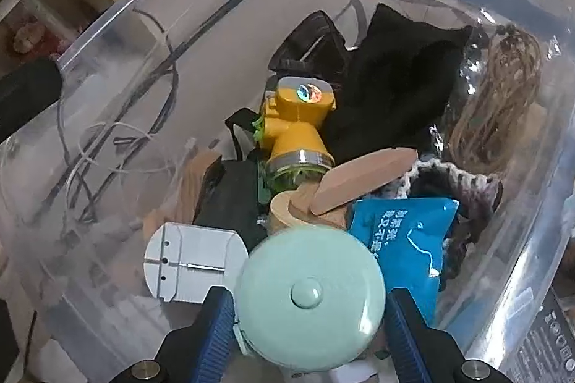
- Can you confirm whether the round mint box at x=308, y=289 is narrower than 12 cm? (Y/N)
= Y
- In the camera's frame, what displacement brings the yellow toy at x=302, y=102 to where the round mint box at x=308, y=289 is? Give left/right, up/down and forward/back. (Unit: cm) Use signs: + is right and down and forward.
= 0.6, 9.6, -15.3
